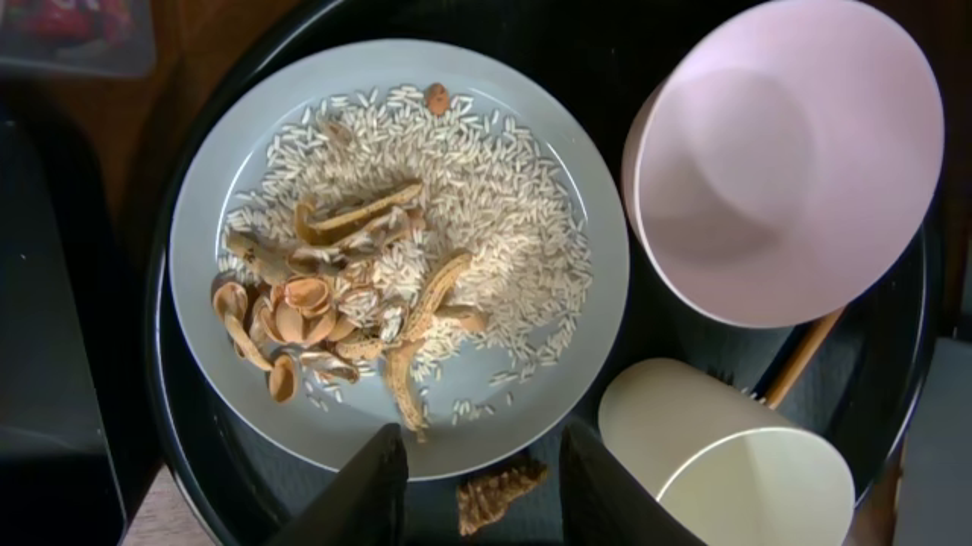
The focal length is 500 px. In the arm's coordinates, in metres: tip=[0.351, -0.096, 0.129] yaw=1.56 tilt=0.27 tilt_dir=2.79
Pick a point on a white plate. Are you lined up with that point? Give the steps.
White plate: pixel (524, 413)
Where the gripper would land: (459, 297)
Offset right in the image ≈ 0.033 m
Offset up in the image ≈ -0.062 m
Image right, in the arm's axes = (cos(yaw), sin(yaw)) = (cos(1.56), sin(1.56)) = (0.011, 1.000)
Image up, in the arm's axes = (-sin(yaw), cos(yaw)) = (-1.000, 0.011)
Move = offset right * image right + offset up * image up = 0.033 * (0.011, 1.000) + (-0.062) * (-1.000, 0.011) = (0.062, 0.032) m
Target = tip + move = (0.351, -0.096) + (0.062, 0.032) = (0.413, -0.064) m
Distance to move = sqrt(0.062^2 + 0.032^2) = 0.070 m
Lined up (within 0.02 m)? 0.070 >= 0.02, so no
